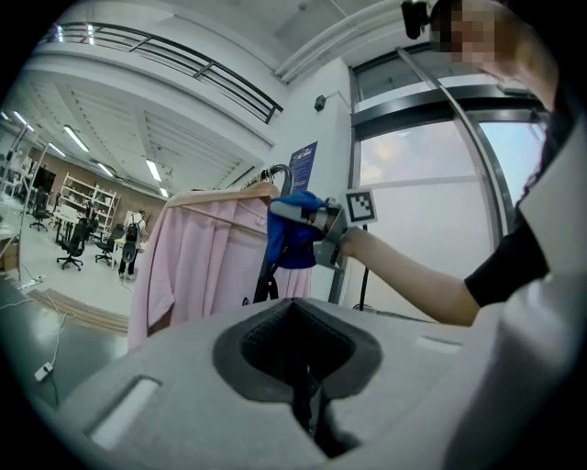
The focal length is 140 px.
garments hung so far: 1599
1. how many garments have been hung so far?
1599 garments have been hung so far.
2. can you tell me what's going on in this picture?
a person is reaching out with a gripper-like device and something blue next to a rack of pink clothes in a bright, roomy workspace.
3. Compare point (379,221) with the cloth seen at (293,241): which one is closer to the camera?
the cloth seen at (293,241)
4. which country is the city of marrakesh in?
morocco
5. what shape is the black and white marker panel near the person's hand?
it looks square.
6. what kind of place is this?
it's a big indoor workspace with high white ceilings, large windows and office chairs in the back.
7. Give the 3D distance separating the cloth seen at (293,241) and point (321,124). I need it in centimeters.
124.1 cm
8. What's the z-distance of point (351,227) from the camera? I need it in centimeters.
22.7 cm
